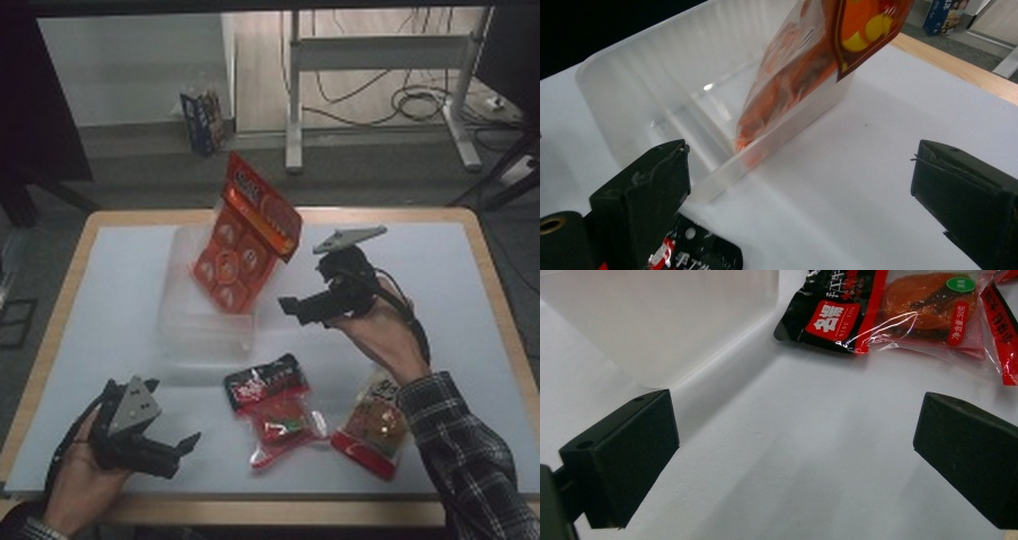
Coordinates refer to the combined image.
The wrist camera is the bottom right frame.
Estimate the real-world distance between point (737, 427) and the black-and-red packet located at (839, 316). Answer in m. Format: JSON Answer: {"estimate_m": 0.111}
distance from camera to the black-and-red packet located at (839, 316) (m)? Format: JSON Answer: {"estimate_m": 0.182}
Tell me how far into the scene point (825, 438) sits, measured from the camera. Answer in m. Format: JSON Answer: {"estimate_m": 0.145}
